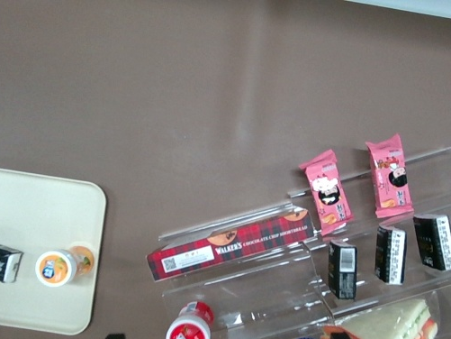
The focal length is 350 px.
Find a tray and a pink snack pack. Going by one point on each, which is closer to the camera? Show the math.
Tray: at (36, 214), depth ≈ 59.1 cm
Pink snack pack: at (386, 153), depth ≈ 53.6 cm
Depths: 53.6 < 59.1
Closer: pink snack pack
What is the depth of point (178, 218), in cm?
59.9
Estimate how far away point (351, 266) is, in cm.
46.8
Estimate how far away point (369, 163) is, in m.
0.600
